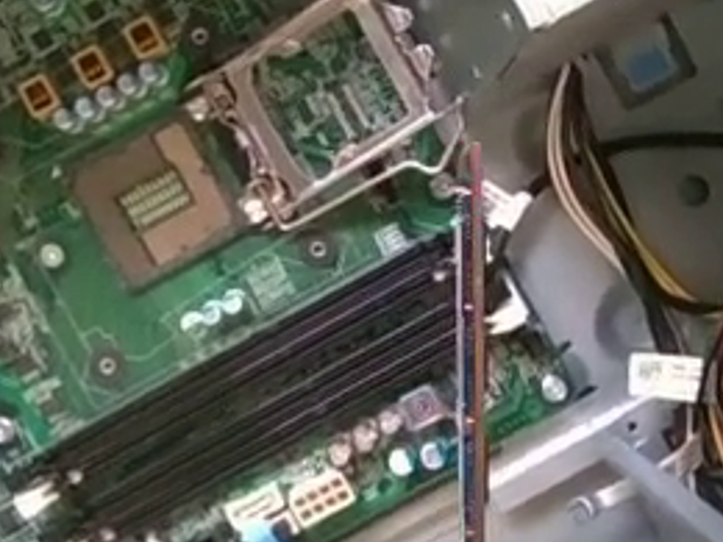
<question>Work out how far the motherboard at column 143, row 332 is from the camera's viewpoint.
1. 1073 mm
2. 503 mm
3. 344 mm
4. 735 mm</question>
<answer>3.</answer>
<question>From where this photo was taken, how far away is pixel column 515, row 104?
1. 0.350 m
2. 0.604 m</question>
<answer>1.</answer>
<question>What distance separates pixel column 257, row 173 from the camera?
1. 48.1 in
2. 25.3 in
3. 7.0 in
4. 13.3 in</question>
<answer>4.</answer>
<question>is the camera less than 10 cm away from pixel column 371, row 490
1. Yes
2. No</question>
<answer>2.</answer>
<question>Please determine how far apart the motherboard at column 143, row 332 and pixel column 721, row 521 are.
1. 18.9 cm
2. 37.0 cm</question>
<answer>1.</answer>
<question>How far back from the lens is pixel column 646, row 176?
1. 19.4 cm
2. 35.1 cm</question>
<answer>2.</answer>
